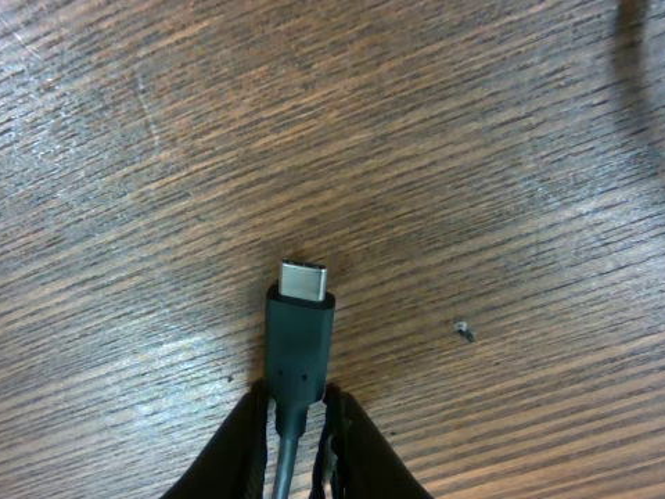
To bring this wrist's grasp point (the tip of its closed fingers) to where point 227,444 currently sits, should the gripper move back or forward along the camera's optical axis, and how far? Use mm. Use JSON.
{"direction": "back", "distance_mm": 27}

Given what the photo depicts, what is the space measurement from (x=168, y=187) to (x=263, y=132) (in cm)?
1.9

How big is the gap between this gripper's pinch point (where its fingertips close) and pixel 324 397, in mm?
6

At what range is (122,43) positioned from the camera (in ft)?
0.21

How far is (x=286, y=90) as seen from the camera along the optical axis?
0.07 meters

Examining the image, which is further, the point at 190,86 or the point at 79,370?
the point at 79,370

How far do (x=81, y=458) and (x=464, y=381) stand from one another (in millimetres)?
88

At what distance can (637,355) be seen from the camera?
0.10m

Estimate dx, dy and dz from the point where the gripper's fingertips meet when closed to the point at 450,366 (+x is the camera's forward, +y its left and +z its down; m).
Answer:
(0.000, -0.031, -0.010)

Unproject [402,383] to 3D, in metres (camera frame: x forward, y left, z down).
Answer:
(0.096, -0.015, 0.028)

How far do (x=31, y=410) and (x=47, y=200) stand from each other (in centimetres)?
5.0

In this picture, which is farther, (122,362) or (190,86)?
(122,362)

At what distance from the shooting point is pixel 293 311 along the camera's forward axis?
80mm

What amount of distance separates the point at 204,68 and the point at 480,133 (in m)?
0.04

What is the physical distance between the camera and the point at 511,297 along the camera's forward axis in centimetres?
8.9

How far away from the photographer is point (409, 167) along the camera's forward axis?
75 mm

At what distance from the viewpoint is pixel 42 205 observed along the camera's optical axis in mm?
72

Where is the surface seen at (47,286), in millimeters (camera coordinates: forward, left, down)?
(79, 52, 7)

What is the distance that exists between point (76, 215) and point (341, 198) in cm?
4.5

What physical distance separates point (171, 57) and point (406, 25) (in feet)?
0.11

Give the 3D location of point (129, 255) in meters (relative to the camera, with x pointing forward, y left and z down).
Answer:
(0.078, 0.036, 0.001)

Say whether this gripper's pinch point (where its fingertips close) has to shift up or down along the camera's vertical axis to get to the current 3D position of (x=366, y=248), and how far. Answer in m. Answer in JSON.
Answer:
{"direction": "up", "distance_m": 0.035}

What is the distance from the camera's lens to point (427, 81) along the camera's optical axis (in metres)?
0.07

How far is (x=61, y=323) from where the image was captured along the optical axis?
83 mm
